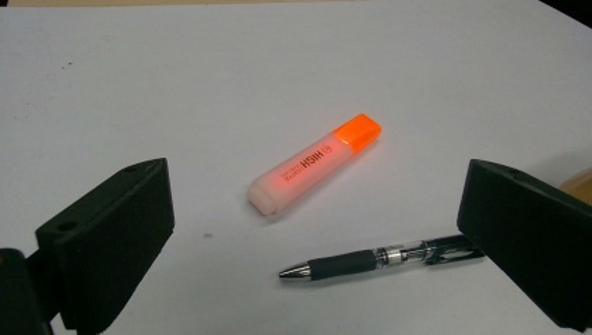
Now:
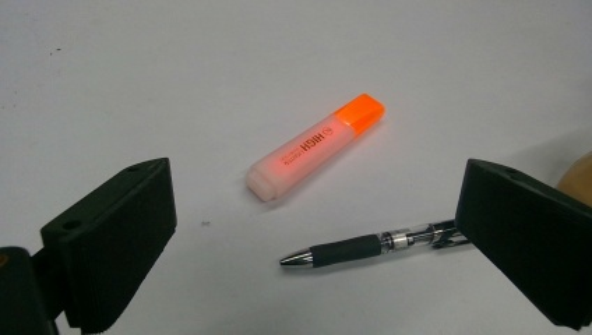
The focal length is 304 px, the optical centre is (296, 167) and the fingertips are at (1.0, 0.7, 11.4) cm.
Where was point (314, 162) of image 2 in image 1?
[313, 179]
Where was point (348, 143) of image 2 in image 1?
[345, 161]
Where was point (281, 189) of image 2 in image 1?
[281, 203]
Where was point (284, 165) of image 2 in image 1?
[284, 181]
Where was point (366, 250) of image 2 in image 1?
[362, 265]
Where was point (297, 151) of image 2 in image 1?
[297, 167]
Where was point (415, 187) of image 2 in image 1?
[410, 205]
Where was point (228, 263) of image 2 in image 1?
[228, 274]
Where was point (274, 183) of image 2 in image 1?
[274, 198]
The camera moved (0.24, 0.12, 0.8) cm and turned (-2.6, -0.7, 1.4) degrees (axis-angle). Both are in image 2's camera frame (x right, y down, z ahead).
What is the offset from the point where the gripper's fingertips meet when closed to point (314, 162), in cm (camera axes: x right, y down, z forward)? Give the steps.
Same point in image 1: (313, 179)
Lens distortion: small
Without the rotation = (313, 179) rotated by (2.6, 0.7, -1.4) degrees = (317, 165)
Parallax in x = 317 - 314 = 3 px, too small to triangulate
Depth by eye ≈ 19.0 cm
Right of the camera = (x - centre x) · depth / focal length = (314 - 296) · 19.0 / 304 = 1.1 cm
Down from the camera = (y - centre y) · depth / focal length = (162 - 167) · 19.0 / 304 = -0.3 cm
Offset = (right, down, depth) - fingertips = (1.1, -0.3, 19.0) - (1.0, 0.7, 11.4) = (0.1, -1.0, 7.6) cm
Between the fingers? no
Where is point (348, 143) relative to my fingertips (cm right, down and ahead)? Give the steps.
Same point in image 1: (345, 161)
Lens distortion: small
Without the rotation = (345, 161) rotated by (2.6, 0.7, -1.4) degrees = (349, 146)
Parallax in y = 146 - 143 = 3 px, too small to triangulate
Depth by eye ≈ 20.9 cm
Right of the camera = (x - centre x) · depth / focal length = (348 - 296) · 20.9 / 304 = 3.6 cm
Down from the camera = (y - centre y) · depth / focal length = (143 - 167) · 20.9 / 304 = -1.6 cm
Offset = (right, down, depth) - fingertips = (3.6, -1.6, 20.9) - (1.0, 0.7, 11.4) = (2.6, -2.3, 9.5) cm
Between the fingers? no
